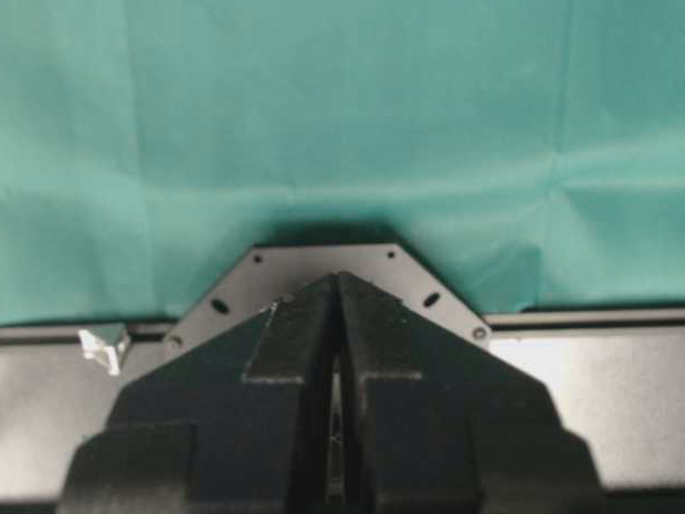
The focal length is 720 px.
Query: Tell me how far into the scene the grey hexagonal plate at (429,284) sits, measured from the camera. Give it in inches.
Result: 16.7 inches.
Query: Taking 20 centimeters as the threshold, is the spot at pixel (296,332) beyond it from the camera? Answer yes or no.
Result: No.
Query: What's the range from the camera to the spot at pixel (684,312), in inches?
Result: 17.7 inches.
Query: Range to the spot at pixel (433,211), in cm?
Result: 42.2 centimeters.
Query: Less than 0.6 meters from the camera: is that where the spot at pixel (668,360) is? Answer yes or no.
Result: Yes.
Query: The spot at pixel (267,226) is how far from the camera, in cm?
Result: 42.6 centimeters.
